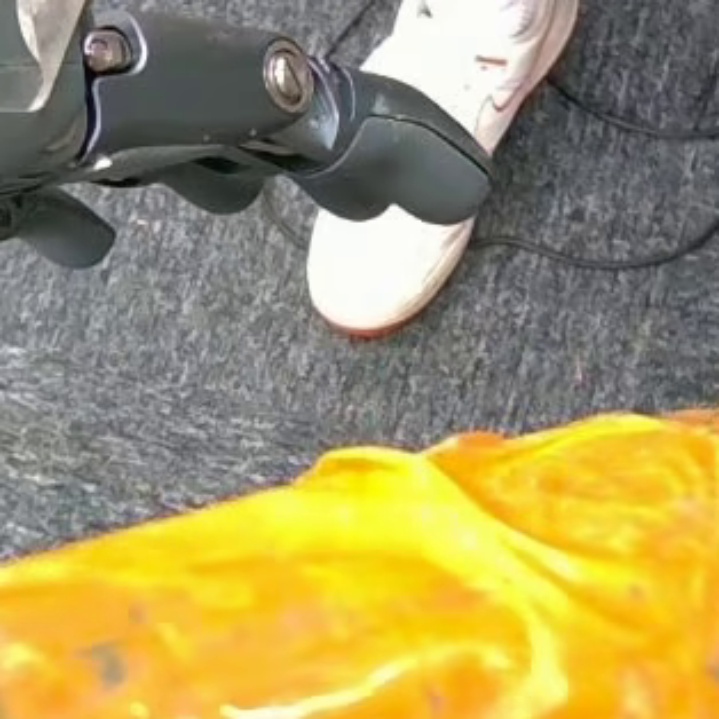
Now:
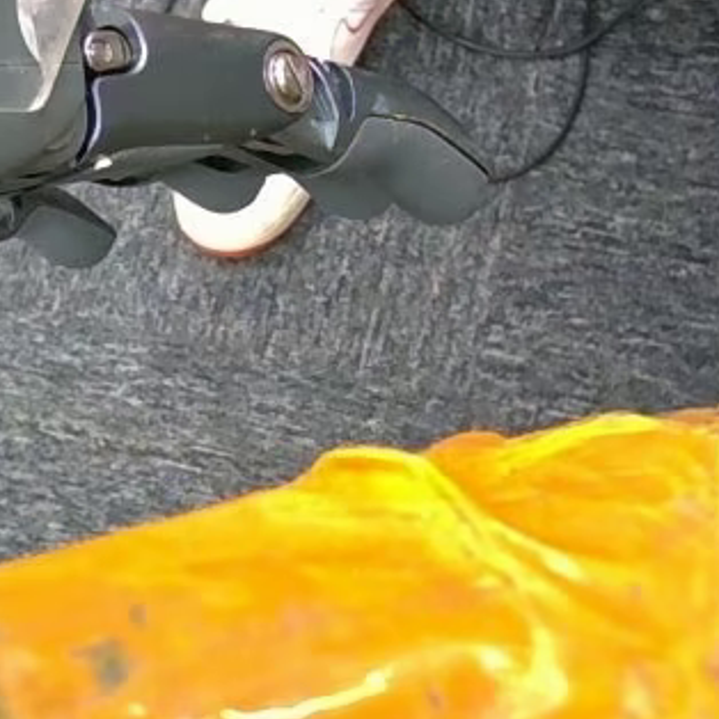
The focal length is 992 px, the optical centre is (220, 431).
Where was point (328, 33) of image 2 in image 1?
[473, 110]
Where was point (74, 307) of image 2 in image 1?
[201, 380]
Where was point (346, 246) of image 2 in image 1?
[484, 327]
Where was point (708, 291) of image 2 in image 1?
out of view
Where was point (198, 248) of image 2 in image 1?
[328, 324]
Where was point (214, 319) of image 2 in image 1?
[343, 397]
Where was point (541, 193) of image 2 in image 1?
[697, 278]
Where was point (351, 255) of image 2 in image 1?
[489, 337]
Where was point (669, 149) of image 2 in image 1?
out of view
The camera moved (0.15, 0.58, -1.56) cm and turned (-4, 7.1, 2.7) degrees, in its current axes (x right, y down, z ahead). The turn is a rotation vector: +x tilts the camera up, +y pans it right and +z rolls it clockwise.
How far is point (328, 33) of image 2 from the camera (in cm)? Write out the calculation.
Match in image 1: (473, 110)
Lens distortion: small
With the camera's turn undone = (473, 110) rotated by (4, -7.1, -2.7) degrees = (333, 31)
Parallax in x = 333 - 328 = 5 px, too small to triangulate
Depth by eye ≈ 61.8 cm
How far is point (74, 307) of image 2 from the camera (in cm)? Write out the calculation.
Match in image 1: (201, 380)
Lens distortion: small
With the camera's turn undone = (201, 380) rotated by (4, -7.1, -2.7) degrees = (73, 313)
Parallax in y = 313 - 307 = 6 px, too small to triangulate
Depth by eye ≈ 71.7 cm
